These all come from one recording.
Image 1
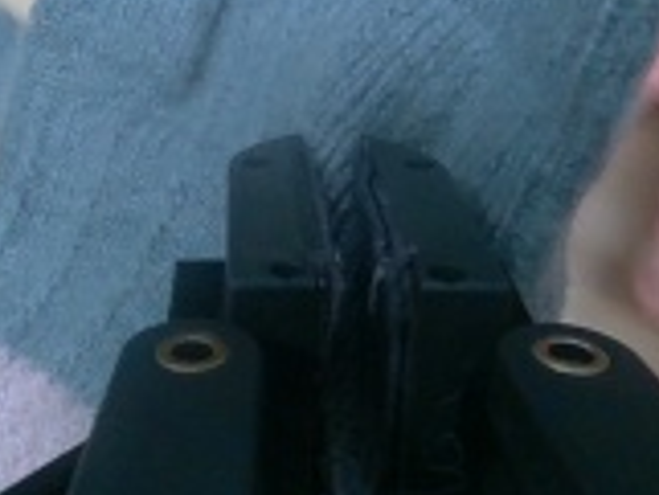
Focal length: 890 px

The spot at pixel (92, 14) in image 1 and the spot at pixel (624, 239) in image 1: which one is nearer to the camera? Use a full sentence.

The nearer one is the spot at pixel (92, 14) in image 1.

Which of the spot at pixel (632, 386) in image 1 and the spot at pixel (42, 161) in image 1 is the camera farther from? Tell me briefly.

The spot at pixel (42, 161) in image 1, I'd say.

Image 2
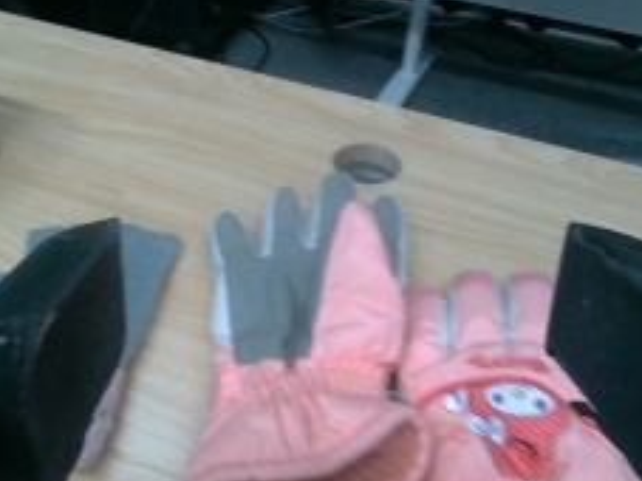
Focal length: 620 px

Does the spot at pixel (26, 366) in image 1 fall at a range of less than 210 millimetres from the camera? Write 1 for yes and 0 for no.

1

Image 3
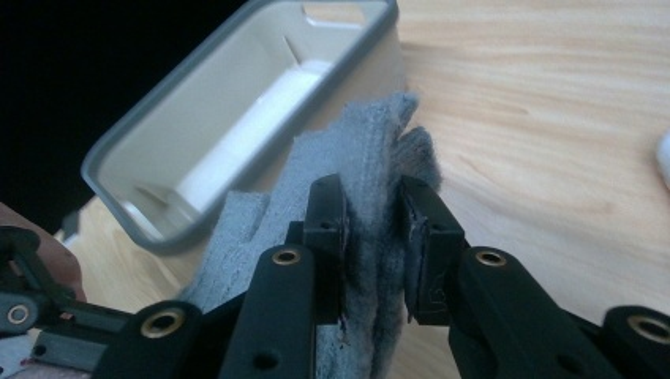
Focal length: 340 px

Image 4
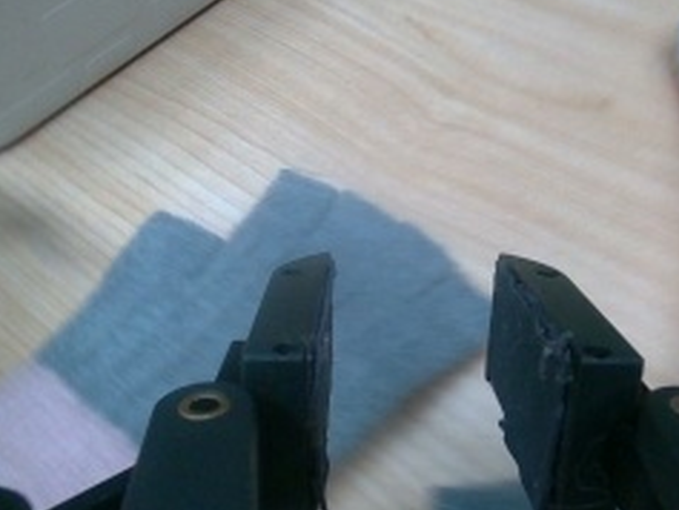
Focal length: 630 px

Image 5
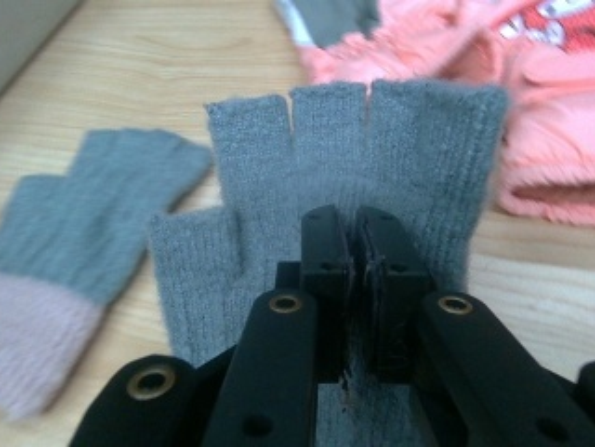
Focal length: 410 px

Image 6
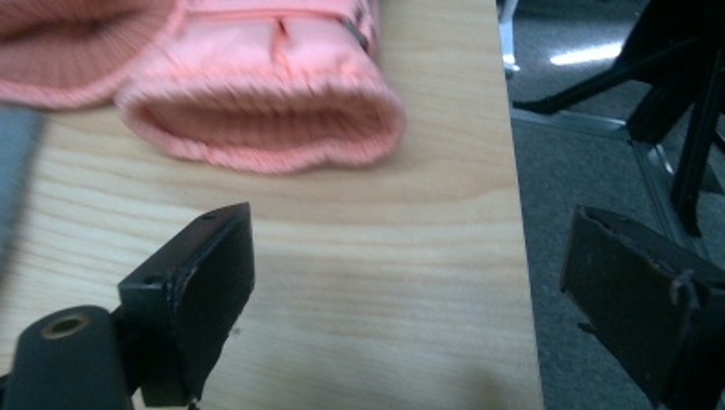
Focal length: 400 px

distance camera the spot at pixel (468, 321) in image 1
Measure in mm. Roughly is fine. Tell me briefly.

I'd say 75 millimetres.

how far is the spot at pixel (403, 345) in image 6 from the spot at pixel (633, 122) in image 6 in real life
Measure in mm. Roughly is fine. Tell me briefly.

Somewhere around 1303 millimetres.

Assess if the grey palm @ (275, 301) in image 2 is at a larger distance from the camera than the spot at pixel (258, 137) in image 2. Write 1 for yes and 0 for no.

0

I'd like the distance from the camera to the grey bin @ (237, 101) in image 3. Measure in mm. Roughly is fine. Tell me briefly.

It's about 394 millimetres away.

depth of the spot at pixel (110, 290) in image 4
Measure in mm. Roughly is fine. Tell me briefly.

Looks like 195 millimetres.

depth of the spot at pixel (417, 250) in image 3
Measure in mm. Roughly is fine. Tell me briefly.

79 millimetres from the camera.

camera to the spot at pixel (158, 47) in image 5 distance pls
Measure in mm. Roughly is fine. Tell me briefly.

About 305 millimetres from the camera.

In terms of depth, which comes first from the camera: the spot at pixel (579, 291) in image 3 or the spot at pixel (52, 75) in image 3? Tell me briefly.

That's the spot at pixel (579, 291) in image 3.

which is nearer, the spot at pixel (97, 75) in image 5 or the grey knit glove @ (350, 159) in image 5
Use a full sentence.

The grey knit glove @ (350, 159) in image 5 is the nearer one.

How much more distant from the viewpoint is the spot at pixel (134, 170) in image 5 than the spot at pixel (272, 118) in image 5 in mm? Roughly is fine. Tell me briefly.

Just about 120 millimetres.

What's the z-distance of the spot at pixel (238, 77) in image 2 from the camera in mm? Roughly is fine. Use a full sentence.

The spot at pixel (238, 77) in image 2 sits about 530 millimetres away.

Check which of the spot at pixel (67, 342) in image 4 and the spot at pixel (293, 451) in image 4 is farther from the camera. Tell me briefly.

I think the spot at pixel (67, 342) in image 4.

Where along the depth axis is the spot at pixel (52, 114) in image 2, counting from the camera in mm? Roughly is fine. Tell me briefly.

470 millimetres.

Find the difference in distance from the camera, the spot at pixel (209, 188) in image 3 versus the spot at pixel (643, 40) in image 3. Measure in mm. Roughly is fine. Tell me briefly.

Looks like 100 millimetres.

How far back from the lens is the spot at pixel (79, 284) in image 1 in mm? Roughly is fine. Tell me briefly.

Depth: 111 millimetres.

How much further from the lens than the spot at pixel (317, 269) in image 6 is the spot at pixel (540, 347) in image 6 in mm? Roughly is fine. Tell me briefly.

by 594 millimetres

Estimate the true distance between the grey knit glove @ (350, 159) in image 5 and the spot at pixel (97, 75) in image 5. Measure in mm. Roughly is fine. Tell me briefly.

My estimate is 268 millimetres.

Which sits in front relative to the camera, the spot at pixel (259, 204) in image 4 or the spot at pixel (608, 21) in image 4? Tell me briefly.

the spot at pixel (259, 204) in image 4

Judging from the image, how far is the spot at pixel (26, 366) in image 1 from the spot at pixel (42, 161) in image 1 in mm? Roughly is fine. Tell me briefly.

Best guess: 27 millimetres.

